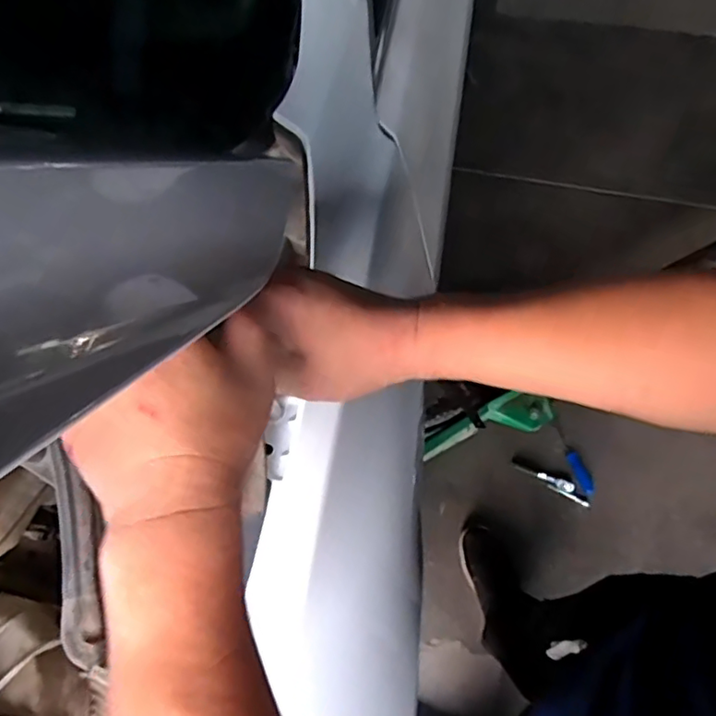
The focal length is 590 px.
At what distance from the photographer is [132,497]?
0.837 ft

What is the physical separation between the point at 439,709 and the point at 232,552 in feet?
3.79

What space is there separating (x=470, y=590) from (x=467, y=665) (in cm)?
15.1

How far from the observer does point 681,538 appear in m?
1.38

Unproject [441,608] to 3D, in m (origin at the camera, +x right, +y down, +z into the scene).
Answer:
(0.185, 0.555, 1.298)

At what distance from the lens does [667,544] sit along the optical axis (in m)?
1.38

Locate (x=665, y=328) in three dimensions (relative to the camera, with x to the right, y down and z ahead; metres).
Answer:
(0.174, -0.016, 0.332)

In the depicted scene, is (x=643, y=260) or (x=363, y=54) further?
(x=643, y=260)

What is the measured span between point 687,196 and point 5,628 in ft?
7.45

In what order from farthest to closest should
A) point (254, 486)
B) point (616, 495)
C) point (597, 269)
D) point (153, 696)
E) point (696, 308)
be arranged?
point (597, 269)
point (616, 495)
point (254, 486)
point (696, 308)
point (153, 696)

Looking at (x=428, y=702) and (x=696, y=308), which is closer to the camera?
(x=696, y=308)

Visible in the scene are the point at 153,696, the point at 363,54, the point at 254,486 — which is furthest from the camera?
the point at 363,54

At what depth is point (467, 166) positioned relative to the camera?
2004 mm

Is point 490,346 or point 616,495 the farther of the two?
point 616,495

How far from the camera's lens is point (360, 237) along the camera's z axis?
56.6 centimetres

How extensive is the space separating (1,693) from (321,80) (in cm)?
53.7

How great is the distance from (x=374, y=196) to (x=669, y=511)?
4.000ft

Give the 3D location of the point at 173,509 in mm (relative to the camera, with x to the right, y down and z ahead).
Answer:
(-79, 65, 250)

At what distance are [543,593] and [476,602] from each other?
0.17m

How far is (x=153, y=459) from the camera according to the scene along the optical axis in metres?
0.26

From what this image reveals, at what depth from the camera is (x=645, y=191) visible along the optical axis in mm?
2057

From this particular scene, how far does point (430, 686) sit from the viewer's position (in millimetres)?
1214

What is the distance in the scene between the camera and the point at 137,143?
1.779ft
